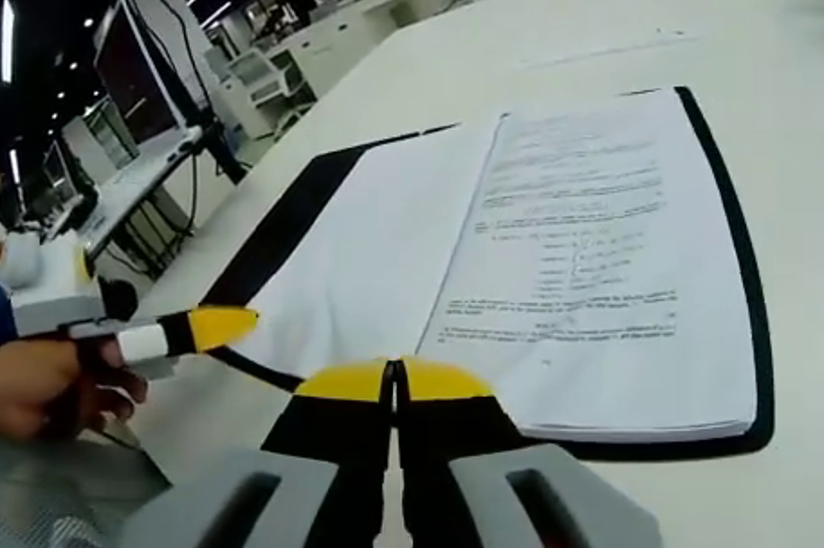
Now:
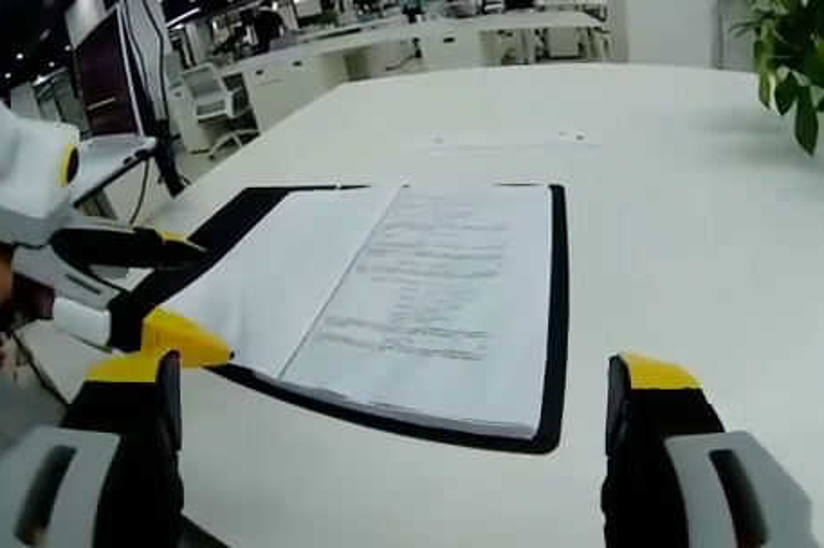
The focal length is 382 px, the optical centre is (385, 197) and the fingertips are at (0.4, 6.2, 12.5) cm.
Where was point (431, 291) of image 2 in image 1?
[583, 243]
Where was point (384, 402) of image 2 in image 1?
[554, 422]
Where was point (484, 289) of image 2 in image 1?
[650, 229]
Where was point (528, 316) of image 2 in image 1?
[713, 259]
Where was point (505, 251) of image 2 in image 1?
[660, 174]
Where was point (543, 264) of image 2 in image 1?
[708, 184]
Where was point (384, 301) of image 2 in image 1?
[523, 269]
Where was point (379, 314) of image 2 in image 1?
[520, 288]
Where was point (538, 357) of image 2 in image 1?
[740, 320]
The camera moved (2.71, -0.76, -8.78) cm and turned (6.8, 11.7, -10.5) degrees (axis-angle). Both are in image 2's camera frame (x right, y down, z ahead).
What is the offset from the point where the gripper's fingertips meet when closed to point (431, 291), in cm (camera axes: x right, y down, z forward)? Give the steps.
In image 1: (583, 243)
Lens distortion: too large to triangulate
Depth by eye ≈ 30.4 cm
Right of the camera ≈ 3.8 cm
Down from the camera ≈ 7.7 cm
From the fingertips = (right, down, depth) − fingertips = (3.8, 7.7, 30.4) − (0.4, 6.2, 12.5) = (3.4, 1.5, 17.9) cm
Between the fingers? no
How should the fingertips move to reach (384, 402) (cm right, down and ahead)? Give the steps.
In image 1: (554, 422)
Lens distortion: too large to triangulate
Depth by eye ≈ 21.9 cm
Right of the camera ≈ -0.1 cm
Down from the camera ≈ 13.2 cm
From the fingertips = (right, down, depth) − fingertips = (-0.1, 13.2, 21.9) − (0.4, 6.2, 12.5) = (-0.5, 7.0, 9.4) cm
Between the fingers? no
